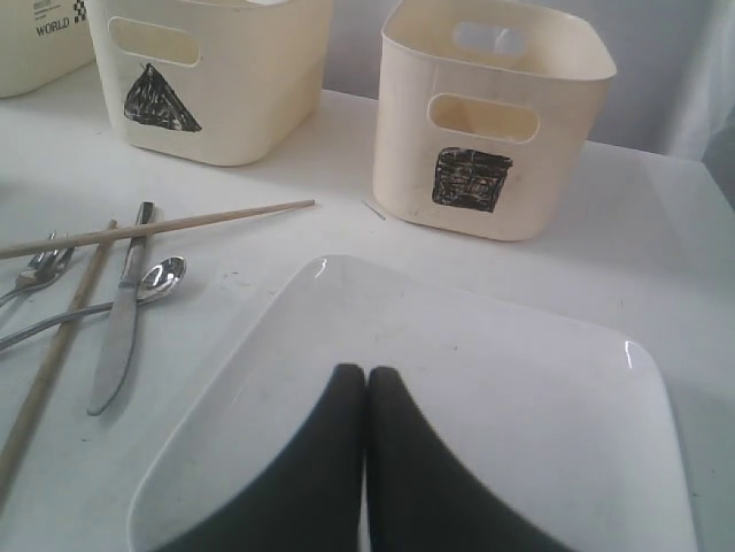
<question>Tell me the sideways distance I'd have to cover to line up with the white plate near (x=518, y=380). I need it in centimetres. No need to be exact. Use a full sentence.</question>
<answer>The left/right displacement of the white plate near (x=518, y=380) relative to the tool tip is 9 centimetres right.</answer>
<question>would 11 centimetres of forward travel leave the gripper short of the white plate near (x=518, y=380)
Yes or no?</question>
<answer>yes</answer>
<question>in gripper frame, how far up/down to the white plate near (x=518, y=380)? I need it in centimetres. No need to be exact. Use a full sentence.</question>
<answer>In the tool frame, the vertical correction needed to align with the white plate near (x=518, y=380) is 12 centimetres down.</answer>
